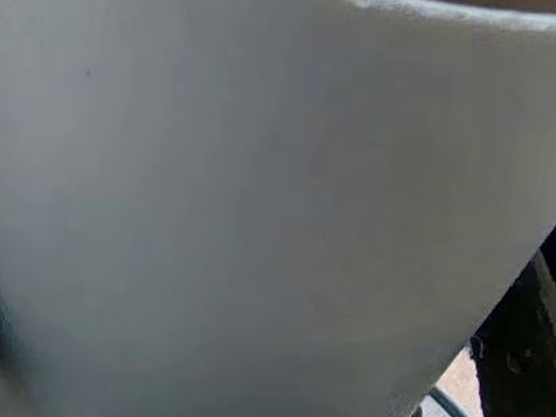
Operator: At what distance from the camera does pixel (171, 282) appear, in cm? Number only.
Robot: 7.0
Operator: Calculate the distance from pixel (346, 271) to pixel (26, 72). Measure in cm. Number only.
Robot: 2.9
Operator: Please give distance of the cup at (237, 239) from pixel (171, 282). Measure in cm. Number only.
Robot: 0.8
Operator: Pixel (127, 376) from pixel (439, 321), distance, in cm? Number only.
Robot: 2.9
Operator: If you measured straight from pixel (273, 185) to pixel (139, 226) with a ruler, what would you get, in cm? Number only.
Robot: 1.2
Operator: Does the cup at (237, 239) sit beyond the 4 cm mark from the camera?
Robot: yes
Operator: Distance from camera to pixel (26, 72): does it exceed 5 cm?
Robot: yes
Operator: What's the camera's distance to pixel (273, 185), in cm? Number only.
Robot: 6.1
